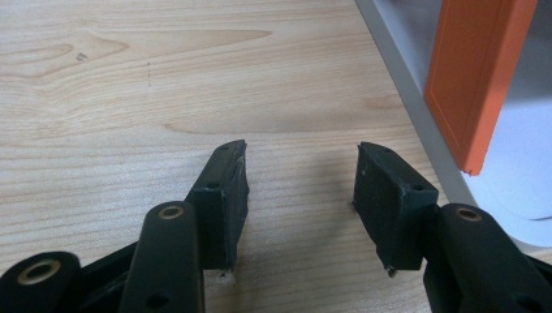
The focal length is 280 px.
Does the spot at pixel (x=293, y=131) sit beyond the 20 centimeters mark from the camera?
No.
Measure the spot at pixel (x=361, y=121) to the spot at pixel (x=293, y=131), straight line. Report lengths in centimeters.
3.2
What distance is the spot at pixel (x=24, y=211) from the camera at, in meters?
0.101
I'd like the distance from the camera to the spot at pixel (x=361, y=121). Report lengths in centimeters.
13.0
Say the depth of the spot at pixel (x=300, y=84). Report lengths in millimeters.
138
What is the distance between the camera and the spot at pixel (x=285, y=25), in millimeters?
155
